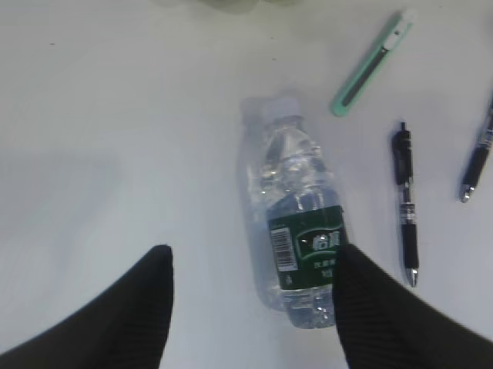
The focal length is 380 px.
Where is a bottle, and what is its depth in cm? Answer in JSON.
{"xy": [306, 230], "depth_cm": 27.4}
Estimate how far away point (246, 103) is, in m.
0.345
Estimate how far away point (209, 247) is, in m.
0.321
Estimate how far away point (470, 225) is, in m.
0.346
